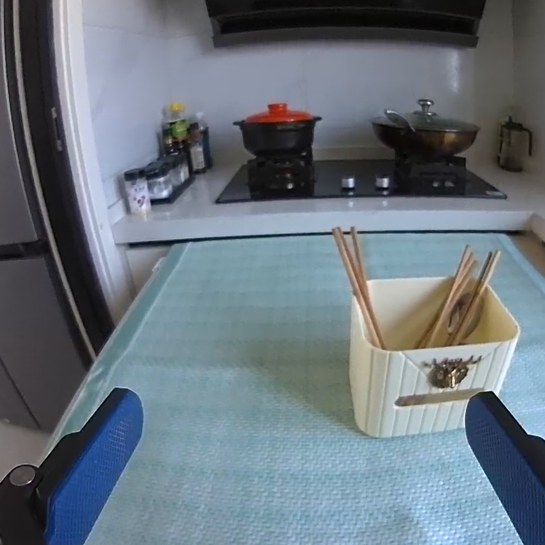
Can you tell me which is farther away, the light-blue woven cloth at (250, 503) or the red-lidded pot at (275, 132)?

The red-lidded pot, it's more distant.

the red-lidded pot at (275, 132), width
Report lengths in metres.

Just about 0.202 metres.

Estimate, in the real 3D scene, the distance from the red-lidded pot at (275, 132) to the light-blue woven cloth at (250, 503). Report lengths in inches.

~35.3 inches

